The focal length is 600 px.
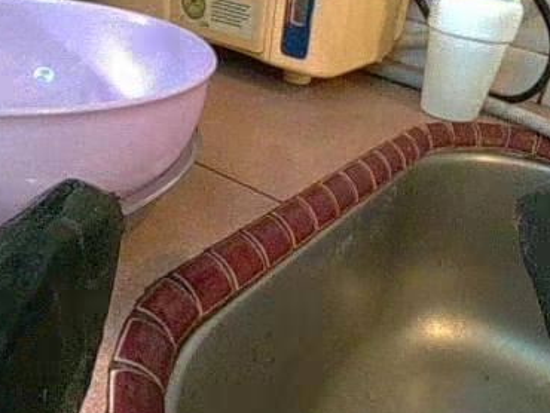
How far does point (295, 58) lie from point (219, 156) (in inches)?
3.90

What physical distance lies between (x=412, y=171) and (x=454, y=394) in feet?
0.483

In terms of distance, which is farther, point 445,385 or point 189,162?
point 445,385

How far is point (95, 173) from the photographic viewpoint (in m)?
0.172

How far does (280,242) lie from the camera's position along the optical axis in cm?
24.6

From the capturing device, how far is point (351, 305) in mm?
336

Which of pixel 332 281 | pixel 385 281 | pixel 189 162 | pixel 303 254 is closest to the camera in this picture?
pixel 189 162

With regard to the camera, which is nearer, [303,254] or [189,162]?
[189,162]

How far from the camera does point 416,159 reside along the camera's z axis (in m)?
0.351

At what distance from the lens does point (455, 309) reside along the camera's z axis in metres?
0.404

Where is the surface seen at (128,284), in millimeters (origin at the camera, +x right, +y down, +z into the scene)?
(-49, 26, 202)

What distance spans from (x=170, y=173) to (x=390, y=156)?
15.9 cm

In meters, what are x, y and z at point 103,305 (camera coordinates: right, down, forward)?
(-0.025, 0.015, 0.090)

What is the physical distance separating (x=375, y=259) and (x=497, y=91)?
0.612 feet

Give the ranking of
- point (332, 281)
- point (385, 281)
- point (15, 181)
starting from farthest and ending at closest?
point (385, 281) → point (332, 281) → point (15, 181)

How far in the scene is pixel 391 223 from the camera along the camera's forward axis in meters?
0.344

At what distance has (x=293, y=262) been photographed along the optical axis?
0.252 m

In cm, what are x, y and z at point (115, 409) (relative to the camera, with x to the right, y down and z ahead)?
(-4.1, 5.2, 15.6)

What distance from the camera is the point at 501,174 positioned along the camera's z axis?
374 millimetres

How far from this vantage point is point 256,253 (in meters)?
0.234

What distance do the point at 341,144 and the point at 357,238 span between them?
0.055 meters

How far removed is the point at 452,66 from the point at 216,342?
242 mm
